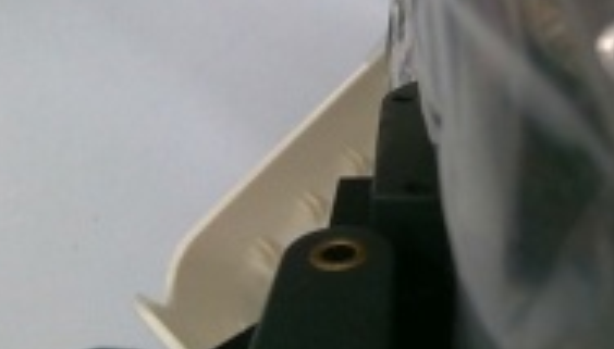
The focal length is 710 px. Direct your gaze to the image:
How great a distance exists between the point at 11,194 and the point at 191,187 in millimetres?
77

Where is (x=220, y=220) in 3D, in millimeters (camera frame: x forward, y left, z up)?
(251, 28, -15)

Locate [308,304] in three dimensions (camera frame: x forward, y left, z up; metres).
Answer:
(0.067, -0.001, -0.012)

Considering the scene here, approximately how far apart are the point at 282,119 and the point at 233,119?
22 mm

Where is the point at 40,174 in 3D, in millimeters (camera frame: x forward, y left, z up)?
(332, 112, 2)

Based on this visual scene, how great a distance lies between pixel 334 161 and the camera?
280 millimetres

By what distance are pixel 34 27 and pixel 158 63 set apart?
6.8 cm

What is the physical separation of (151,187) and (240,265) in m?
0.07

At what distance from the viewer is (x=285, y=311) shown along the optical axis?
0.07 meters

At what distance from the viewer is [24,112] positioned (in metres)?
0.35

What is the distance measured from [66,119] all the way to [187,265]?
12.6cm

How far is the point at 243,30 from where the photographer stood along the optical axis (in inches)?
13.66

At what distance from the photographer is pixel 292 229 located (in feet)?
0.94

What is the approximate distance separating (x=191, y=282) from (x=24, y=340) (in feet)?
0.28

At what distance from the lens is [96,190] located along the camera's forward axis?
32.5cm

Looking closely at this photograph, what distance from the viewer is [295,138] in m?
0.26

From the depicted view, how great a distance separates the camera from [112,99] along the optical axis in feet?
1.12

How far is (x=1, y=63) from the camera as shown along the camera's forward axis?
0.36 meters
